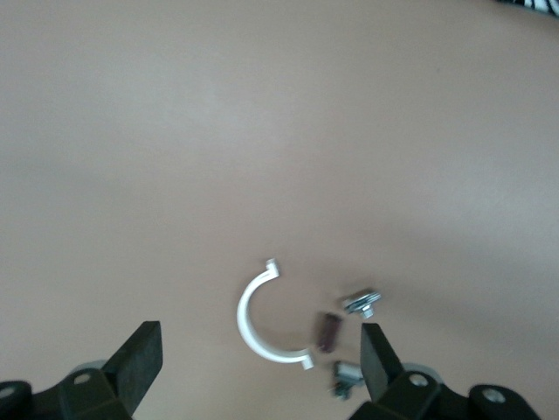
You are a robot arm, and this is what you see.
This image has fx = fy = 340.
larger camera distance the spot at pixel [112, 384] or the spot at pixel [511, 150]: the spot at pixel [511, 150]
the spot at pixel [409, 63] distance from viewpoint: 20.6 inches
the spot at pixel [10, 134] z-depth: 23.0 inches
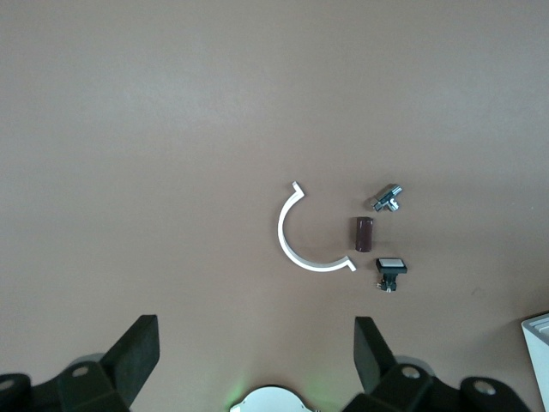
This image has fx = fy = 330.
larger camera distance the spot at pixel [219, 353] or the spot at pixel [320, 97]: the spot at pixel [219, 353]
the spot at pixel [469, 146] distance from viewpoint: 23.1 inches
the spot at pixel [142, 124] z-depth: 23.6 inches
